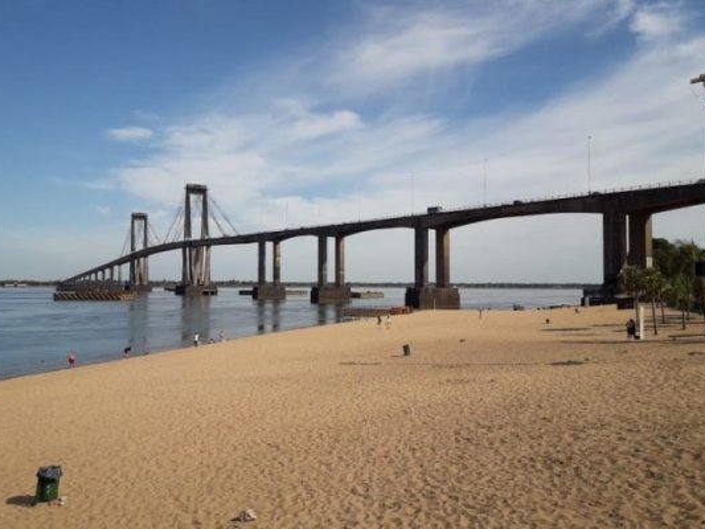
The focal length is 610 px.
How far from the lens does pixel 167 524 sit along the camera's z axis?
7.61 meters

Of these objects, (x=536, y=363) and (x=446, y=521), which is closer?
(x=446, y=521)

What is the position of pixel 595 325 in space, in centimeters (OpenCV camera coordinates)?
(1473, 374, 3745)

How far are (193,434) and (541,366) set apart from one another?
1058cm

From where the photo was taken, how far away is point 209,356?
27.7 meters

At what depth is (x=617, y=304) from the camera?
54719 millimetres

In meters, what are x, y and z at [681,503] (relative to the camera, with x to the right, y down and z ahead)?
(3.53, 2.56, 6.65)

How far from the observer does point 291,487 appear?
8.58 metres

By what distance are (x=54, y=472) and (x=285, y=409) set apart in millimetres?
6089

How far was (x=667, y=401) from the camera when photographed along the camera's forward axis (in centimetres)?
1143

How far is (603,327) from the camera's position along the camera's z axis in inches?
1411

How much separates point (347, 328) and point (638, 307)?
20.7m

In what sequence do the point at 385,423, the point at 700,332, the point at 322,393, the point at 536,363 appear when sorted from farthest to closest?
1. the point at 700,332
2. the point at 536,363
3. the point at 322,393
4. the point at 385,423

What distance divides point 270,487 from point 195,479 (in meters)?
1.38

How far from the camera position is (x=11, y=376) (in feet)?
85.7

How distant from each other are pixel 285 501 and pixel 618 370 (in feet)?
36.3

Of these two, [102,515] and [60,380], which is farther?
[60,380]

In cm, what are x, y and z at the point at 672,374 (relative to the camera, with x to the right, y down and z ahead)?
(748, 259, 1450)

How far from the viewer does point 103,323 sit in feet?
206

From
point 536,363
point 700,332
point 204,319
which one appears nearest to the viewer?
point 536,363

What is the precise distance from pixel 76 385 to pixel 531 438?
15.7m

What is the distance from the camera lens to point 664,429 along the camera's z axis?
9.37 meters

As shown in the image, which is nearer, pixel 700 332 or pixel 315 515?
pixel 315 515
